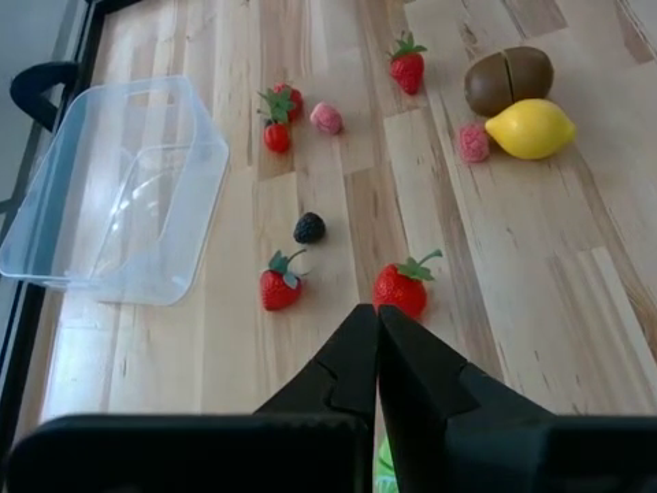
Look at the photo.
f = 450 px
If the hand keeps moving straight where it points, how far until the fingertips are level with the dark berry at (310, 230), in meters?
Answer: About 0.237 m.
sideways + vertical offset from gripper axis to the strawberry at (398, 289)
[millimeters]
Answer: Move 26 mm to the right and 69 mm down.
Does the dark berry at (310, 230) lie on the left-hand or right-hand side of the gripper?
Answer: Left, judging by the image.
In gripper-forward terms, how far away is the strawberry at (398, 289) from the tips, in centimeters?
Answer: Around 17.1 cm to go.
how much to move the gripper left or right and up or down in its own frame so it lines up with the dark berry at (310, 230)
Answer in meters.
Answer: The sideways and vertical offset from the gripper's axis to the dark berry at (310, 230) is 0.037 m to the left and 0.049 m down.
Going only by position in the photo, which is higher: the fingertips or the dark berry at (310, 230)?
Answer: In the photo, the dark berry at (310, 230) appears higher than the fingertips.
